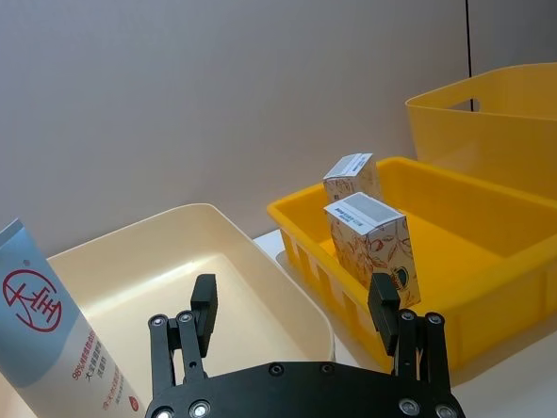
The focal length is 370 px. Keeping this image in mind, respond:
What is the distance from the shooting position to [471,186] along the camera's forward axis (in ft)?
1.124

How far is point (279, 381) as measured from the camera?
12.0 cm

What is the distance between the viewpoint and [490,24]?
1.814 ft

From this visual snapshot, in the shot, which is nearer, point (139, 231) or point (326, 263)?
point (326, 263)

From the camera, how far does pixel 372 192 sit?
0.380 m

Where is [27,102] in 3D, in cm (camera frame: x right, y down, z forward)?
(-25.6, -10.9, 38.0)

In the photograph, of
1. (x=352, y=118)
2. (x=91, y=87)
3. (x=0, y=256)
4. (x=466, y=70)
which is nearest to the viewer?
(x=0, y=256)

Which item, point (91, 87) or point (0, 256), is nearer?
point (0, 256)

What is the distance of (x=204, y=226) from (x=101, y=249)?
0.122 metres

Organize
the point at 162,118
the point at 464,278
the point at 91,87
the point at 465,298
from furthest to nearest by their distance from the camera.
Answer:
the point at 162,118 > the point at 91,87 > the point at 464,278 > the point at 465,298

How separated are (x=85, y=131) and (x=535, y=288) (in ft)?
1.440

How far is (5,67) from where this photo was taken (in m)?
0.365

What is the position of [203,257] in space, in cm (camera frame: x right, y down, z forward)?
(-9.7, 6.3, 47.7)

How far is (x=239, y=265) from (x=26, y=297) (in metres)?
0.228

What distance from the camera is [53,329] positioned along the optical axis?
0.658 ft

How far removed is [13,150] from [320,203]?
0.335 meters

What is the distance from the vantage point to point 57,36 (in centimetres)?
37.2

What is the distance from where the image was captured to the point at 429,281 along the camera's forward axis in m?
0.336

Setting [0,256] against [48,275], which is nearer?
[0,256]

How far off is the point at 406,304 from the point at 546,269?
0.094m

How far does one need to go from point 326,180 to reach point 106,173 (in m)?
0.254

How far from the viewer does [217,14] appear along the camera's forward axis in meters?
0.418

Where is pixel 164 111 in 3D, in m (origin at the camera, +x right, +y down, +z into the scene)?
(-0.131, -0.112, 0.429)
